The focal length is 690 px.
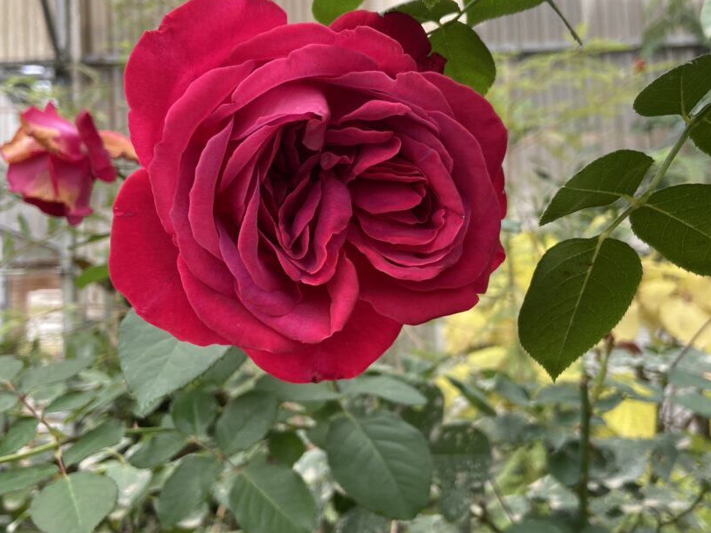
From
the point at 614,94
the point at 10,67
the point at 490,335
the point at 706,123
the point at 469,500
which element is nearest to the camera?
the point at 706,123

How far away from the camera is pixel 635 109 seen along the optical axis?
0.20m

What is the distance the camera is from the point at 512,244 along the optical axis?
0.92 m

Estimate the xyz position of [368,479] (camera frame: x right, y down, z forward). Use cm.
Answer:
(1, 11, 35)

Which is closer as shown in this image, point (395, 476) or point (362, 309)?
point (362, 309)

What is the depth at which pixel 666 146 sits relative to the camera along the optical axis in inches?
71.6

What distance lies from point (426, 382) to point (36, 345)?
53 cm

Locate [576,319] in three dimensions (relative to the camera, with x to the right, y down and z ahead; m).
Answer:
(0.07, 0.02, 0.21)

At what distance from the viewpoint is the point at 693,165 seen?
173 centimetres

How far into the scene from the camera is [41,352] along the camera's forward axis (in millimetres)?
832

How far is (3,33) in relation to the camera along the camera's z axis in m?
2.26

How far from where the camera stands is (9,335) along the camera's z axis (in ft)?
3.13

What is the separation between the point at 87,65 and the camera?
228 centimetres

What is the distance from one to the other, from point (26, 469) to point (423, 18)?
288 millimetres

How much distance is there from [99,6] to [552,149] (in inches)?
67.2

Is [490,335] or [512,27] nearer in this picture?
[490,335]

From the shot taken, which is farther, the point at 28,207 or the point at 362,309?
the point at 28,207

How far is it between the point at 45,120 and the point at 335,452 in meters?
0.30

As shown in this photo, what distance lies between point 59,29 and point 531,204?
5.57 feet

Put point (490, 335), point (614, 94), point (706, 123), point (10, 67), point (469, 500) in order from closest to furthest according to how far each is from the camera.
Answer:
point (706, 123) < point (469, 500) < point (490, 335) < point (614, 94) < point (10, 67)

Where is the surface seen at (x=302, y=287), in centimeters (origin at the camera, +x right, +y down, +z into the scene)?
(-2, 1, 20)

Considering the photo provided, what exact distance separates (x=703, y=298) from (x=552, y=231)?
0.21 m

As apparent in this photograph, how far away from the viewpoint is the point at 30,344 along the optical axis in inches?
33.6
